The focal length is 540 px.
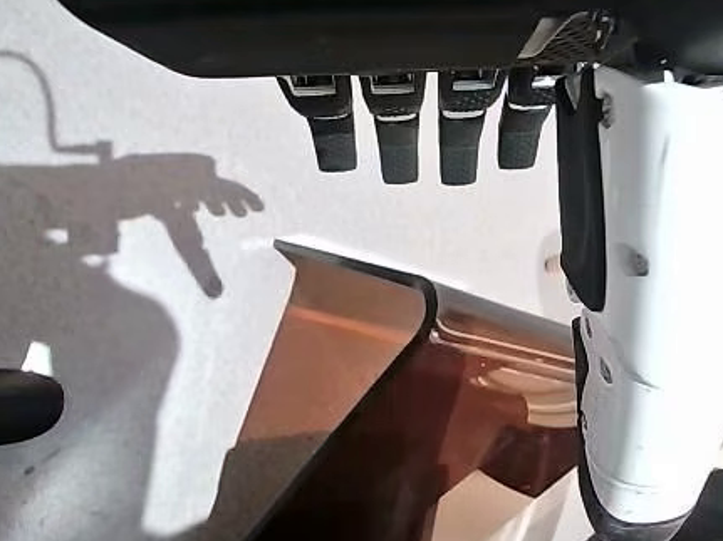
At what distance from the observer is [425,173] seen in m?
0.647

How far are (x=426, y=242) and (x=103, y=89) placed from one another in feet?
1.197

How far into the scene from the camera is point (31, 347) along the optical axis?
0.486m

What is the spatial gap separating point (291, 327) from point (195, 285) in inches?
4.01

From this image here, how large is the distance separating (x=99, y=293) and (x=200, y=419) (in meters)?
0.147

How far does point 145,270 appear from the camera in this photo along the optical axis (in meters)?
0.521

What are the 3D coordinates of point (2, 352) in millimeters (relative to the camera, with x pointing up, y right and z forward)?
(-63, -283, 478)

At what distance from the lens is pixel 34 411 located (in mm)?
457

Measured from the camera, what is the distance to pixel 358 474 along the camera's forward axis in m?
0.393

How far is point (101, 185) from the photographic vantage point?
0.503m

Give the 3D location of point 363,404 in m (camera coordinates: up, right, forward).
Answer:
(-0.080, 0.002, 0.340)

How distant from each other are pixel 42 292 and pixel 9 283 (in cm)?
2.4

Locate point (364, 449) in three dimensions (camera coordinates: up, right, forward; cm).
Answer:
(-11.8, 0.4, 37.6)

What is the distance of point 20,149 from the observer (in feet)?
1.564

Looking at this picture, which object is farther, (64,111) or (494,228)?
(494,228)

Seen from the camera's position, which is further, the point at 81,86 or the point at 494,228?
the point at 494,228

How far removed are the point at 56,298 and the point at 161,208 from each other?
111 mm

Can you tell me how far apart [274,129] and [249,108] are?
0.032 metres

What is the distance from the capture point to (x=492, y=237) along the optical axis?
2.263 feet

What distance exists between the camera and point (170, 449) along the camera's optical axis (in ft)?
1.754
